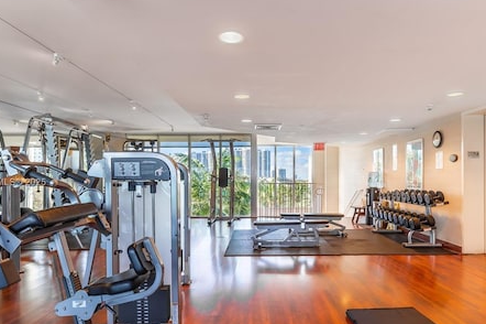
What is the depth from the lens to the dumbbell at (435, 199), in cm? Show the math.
Opposite edges: (422, 202), (448, 202)
Actual span across the line of sight: about 45.8 cm
Apparent span = 448 - 422 = 26 px
Focal length: about 330 px
Depth = focal length * actual span / apparent span = 330 * 45.8 / 26 = 581.3 cm
